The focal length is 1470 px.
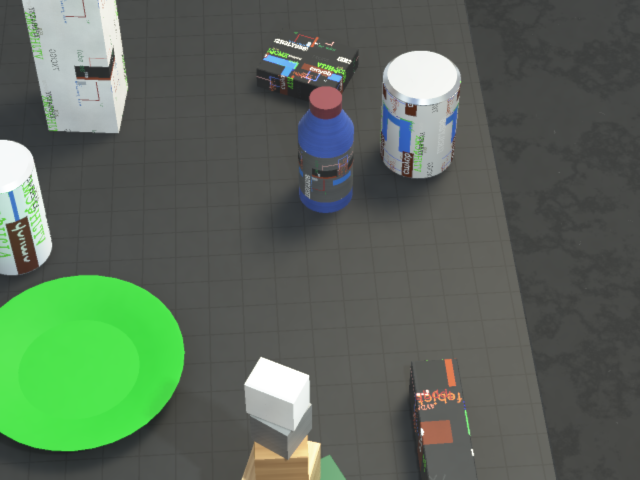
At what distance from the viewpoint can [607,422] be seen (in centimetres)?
223.8

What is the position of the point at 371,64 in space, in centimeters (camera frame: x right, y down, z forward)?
(5.5, -18.7, 156.1)

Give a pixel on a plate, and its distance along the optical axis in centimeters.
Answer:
[85, 362], 130.8 centimeters

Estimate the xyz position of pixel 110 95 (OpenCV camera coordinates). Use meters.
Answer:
(-0.208, -0.143, 1.455)

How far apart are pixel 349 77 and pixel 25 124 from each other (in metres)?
0.339

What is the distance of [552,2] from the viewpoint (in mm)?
2861

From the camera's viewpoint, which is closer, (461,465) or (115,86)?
(461,465)

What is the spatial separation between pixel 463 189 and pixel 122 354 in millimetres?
377

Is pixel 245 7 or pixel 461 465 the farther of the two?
pixel 245 7

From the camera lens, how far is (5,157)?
130.8 centimetres

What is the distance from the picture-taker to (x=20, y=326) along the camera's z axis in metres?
1.326

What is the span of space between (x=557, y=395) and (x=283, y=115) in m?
0.935

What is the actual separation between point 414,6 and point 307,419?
2.142 feet

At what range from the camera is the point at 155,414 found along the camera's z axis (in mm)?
1256

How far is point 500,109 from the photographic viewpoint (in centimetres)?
267.2

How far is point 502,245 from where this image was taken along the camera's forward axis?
1.400 m

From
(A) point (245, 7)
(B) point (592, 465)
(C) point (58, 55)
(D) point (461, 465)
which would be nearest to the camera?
(D) point (461, 465)

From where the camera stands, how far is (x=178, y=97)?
153.0 cm

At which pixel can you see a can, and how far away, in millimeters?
(419,114), 1381 millimeters
